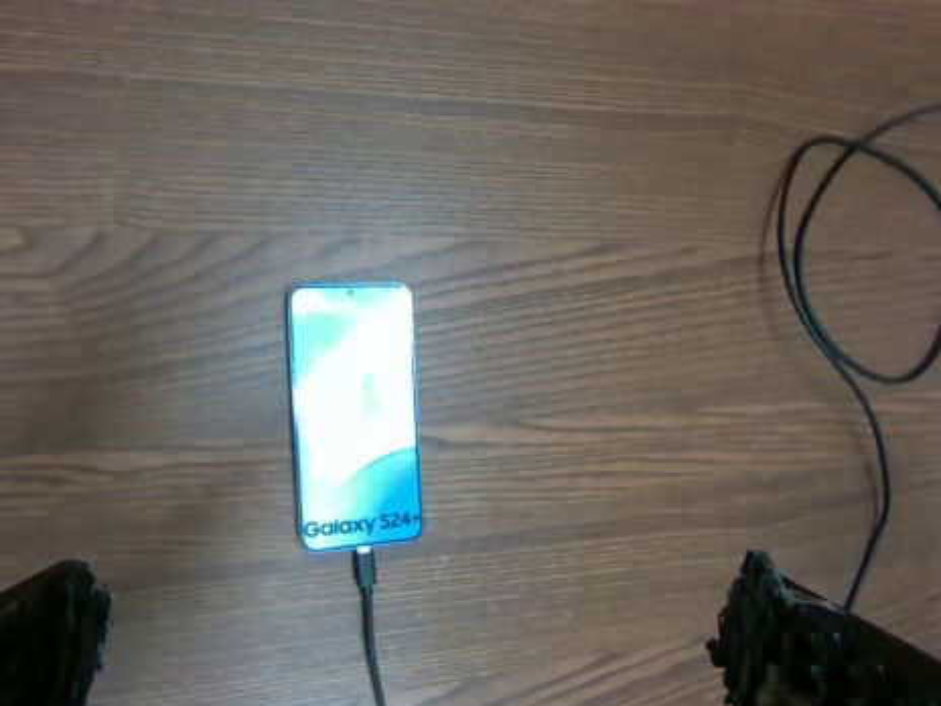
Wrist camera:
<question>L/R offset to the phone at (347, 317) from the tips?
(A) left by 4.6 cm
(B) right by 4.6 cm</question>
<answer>(A)</answer>
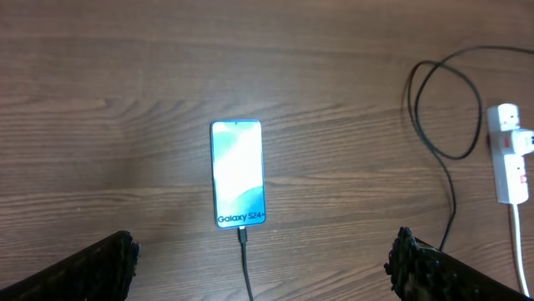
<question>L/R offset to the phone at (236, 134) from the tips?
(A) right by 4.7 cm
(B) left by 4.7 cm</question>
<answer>(B)</answer>
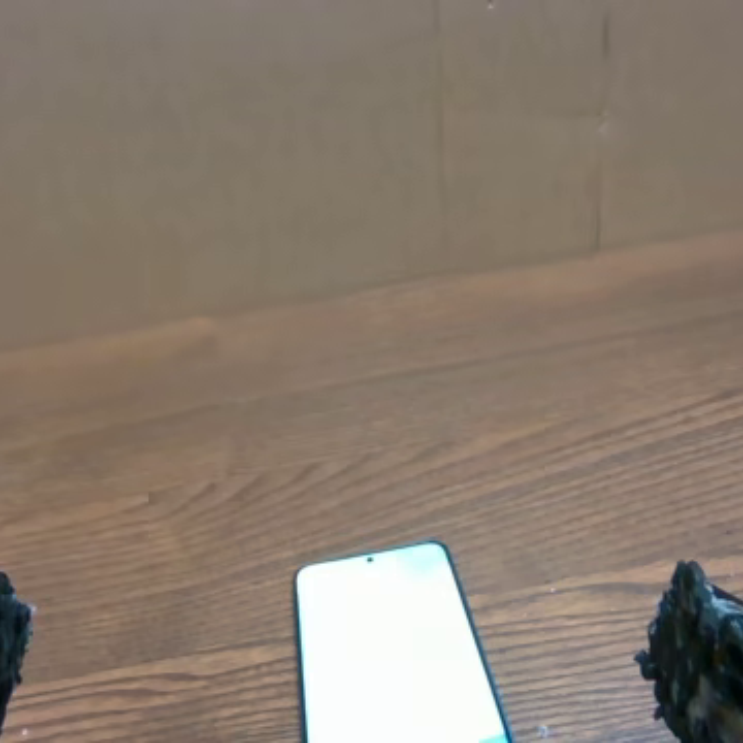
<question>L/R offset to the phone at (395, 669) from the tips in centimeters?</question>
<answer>Right by 1.9 cm.</answer>
